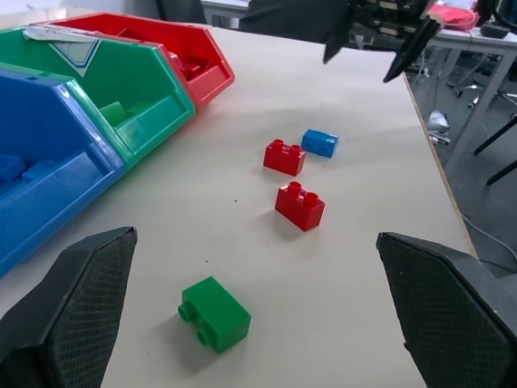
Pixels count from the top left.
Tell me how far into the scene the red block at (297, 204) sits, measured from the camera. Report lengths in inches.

I'd estimate 9.3 inches.

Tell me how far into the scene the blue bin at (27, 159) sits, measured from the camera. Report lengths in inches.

I'd estimate 9.5 inches.

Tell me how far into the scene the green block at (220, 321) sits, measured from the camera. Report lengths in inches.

I'd estimate 6.2 inches.

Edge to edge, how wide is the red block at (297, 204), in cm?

Just about 3.4 centimetres.

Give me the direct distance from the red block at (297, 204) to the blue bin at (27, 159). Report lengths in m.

~0.186 metres

